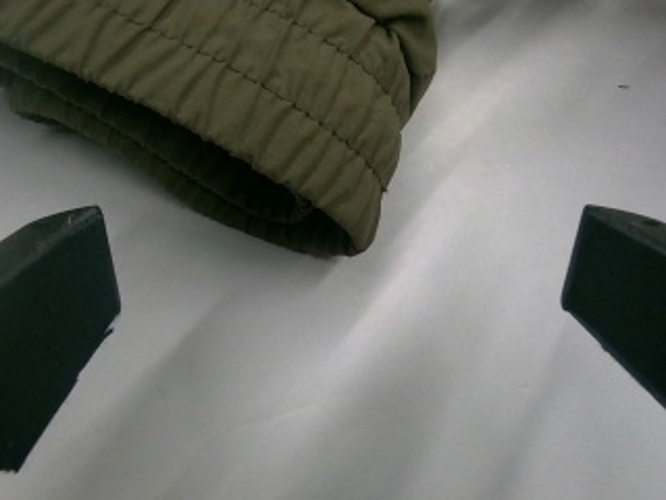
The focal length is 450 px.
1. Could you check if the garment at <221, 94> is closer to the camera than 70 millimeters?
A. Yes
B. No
B.
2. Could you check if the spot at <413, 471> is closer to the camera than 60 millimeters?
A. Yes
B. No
B.
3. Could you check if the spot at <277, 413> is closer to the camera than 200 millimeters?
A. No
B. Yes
B.
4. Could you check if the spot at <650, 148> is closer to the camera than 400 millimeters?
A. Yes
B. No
A.
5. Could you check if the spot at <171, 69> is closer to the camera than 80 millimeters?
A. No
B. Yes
A.
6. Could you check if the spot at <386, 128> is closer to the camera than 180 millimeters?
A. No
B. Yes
B.
